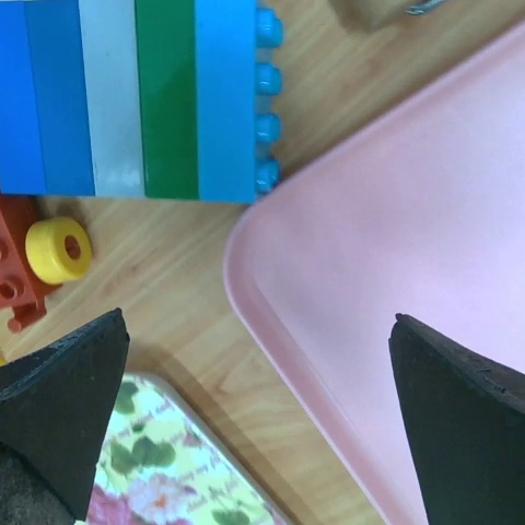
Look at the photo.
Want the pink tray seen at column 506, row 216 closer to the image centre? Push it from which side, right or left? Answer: right
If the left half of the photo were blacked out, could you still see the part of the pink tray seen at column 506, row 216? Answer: yes
